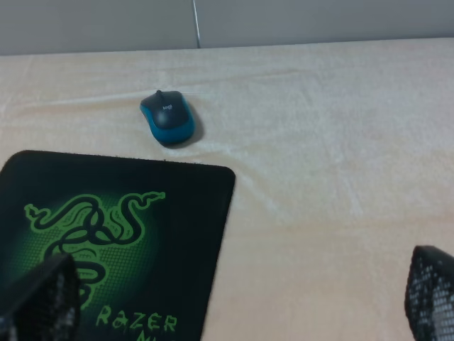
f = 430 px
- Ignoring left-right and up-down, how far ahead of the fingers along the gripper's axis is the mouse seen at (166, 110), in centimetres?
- Roughly 40.2 cm.
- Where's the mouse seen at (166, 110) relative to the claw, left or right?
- Left.
